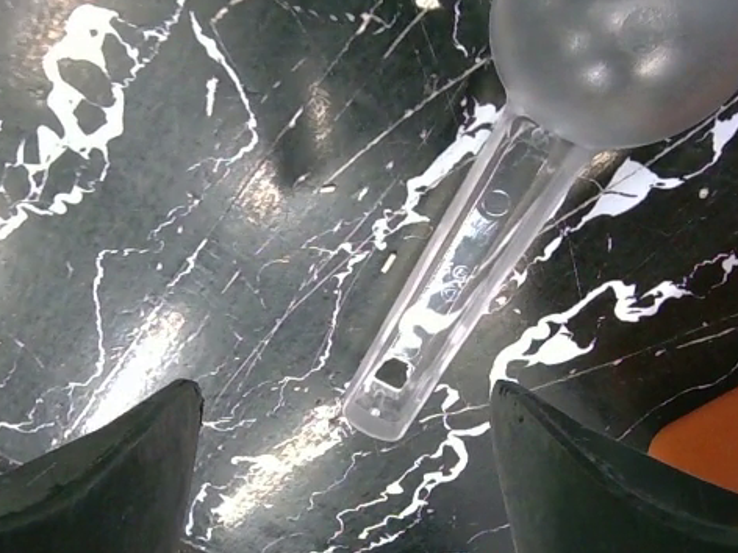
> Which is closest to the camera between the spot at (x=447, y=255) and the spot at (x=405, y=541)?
spot at (x=447, y=255)
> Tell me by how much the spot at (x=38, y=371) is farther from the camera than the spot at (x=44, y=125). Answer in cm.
5.4
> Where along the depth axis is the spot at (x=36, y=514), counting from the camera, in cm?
7.1
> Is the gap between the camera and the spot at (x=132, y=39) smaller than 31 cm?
yes
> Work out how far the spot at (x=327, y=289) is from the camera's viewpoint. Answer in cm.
21.0
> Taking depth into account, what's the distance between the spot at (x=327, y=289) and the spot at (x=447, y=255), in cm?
4.2
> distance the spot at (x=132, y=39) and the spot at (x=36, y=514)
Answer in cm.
13.8
